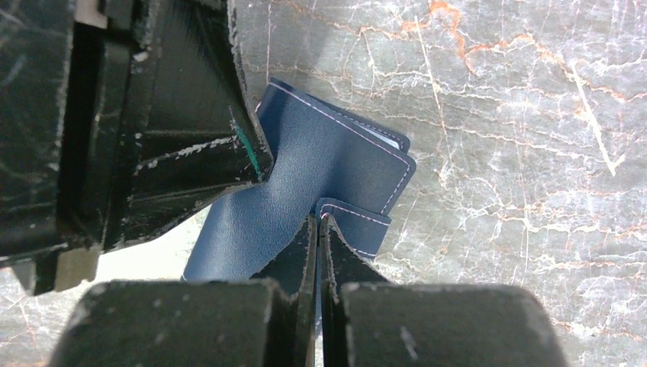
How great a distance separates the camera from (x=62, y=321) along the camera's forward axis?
16.2cm

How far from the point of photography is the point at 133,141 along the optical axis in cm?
6.6

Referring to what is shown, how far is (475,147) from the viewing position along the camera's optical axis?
0.17m

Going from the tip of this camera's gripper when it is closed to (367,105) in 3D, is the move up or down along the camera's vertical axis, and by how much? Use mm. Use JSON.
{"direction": "up", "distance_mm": 56}

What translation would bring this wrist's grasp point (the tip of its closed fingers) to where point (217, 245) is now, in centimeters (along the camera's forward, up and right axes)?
(0.7, -1.2, -4.8)

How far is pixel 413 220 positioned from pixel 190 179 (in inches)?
4.62

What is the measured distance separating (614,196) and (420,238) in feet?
0.38

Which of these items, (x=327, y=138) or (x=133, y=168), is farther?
(x=327, y=138)

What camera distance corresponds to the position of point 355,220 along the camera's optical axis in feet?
0.50

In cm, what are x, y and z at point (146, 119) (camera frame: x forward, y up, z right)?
(6.5, 1.3, -3.5)

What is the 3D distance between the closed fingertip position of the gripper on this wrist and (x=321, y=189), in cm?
1.5

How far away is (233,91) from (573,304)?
0.735 ft

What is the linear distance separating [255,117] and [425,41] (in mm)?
101

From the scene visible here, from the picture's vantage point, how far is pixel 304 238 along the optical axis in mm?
112

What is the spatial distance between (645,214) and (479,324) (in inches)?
9.29

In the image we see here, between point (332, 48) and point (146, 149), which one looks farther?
point (332, 48)

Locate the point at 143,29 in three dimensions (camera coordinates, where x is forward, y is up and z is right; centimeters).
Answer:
(5.9, 2.8, -3.2)

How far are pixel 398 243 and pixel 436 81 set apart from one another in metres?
0.09

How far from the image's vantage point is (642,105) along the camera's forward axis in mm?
181

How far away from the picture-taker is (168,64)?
7.8 centimetres

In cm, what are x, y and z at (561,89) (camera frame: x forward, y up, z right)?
(17.4, 5.1, 12.8)

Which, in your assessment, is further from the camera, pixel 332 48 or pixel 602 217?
pixel 602 217

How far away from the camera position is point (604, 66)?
17.5 centimetres

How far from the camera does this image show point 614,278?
7.69 inches

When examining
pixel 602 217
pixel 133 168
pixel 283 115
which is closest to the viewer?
pixel 133 168

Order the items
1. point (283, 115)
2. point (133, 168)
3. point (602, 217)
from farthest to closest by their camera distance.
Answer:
1. point (602, 217)
2. point (283, 115)
3. point (133, 168)

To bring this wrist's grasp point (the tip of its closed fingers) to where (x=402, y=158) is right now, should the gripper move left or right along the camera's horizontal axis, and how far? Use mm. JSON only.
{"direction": "right", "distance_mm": 39}
